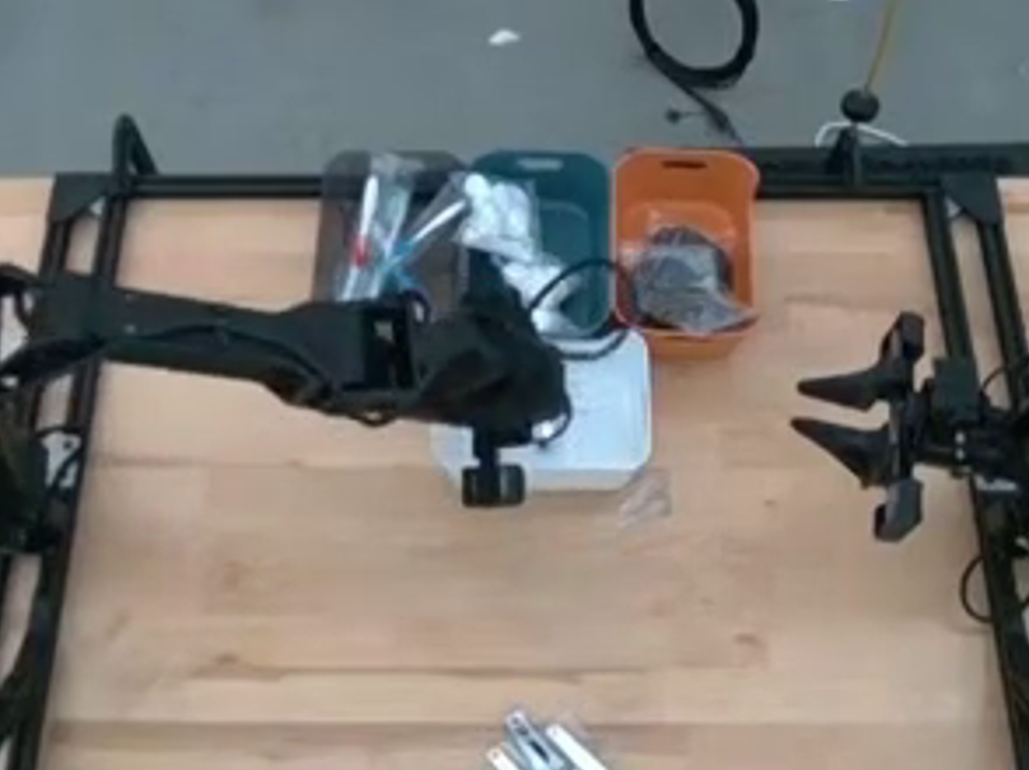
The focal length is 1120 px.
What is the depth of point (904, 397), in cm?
87.4
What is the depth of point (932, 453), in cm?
85.6
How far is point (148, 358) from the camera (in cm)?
72.2
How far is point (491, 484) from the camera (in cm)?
89.1
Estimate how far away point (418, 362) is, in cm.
79.4
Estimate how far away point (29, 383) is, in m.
0.702
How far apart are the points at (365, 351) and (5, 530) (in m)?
0.379
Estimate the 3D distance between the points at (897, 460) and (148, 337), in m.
0.554
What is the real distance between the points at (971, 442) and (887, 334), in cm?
15.0
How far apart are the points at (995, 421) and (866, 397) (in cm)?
9.7
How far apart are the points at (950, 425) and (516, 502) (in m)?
0.330
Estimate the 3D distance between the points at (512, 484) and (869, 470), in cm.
27.7
